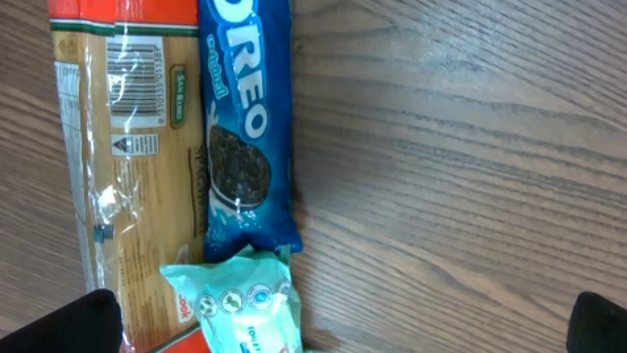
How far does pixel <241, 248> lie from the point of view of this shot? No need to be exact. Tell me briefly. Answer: About 10 in from the camera.
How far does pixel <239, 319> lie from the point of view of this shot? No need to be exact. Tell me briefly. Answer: About 10 in from the camera.
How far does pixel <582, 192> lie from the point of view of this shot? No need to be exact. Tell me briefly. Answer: About 10 in from the camera.
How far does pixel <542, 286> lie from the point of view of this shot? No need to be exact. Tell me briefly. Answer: About 11 in from the camera.
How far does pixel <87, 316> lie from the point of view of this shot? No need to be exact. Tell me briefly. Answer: About 3 in from the camera.
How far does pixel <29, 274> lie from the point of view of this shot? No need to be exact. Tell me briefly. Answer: About 12 in from the camera.
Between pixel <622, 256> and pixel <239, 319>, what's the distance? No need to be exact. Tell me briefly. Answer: Just about 10 in.
